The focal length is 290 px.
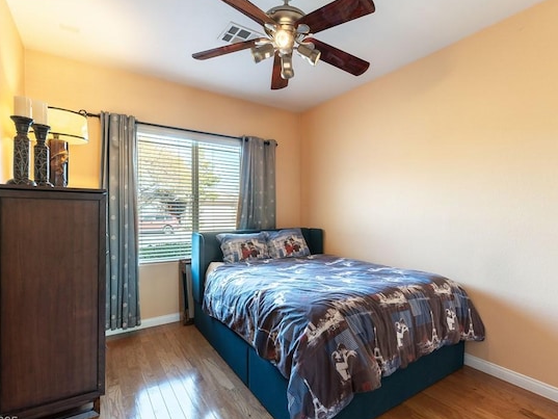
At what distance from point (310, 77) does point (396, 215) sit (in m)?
1.76

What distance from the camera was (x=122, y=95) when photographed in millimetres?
3100

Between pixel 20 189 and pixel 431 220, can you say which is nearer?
pixel 20 189

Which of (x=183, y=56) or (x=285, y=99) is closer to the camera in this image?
(x=183, y=56)

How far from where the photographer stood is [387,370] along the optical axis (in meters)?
1.64

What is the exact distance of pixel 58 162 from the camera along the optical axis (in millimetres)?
2126

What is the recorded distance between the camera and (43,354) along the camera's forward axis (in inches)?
66.4

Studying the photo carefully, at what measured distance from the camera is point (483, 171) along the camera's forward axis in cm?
225

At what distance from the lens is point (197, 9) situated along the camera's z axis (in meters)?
2.14

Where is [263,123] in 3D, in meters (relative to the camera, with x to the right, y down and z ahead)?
(-0.20, -1.19, 3.99)

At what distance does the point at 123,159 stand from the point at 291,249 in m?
2.04

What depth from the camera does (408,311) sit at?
186 centimetres

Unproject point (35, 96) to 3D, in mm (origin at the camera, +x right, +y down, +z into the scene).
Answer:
(-2200, -1029, 2731)

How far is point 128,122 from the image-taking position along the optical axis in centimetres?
303

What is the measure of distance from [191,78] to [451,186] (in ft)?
9.44

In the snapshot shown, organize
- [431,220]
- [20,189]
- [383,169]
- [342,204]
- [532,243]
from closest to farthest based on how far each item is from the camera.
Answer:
[20,189] < [532,243] < [431,220] < [383,169] < [342,204]

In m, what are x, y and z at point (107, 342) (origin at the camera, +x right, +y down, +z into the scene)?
(-1.66, 1.29, 2.86)

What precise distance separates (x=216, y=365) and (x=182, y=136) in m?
2.44

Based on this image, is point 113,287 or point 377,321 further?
point 113,287

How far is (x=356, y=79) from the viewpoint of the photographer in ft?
10.5

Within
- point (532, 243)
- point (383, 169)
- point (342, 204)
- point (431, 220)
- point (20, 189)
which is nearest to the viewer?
point (20, 189)

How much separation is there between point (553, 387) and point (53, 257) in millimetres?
3317

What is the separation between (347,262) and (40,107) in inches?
111
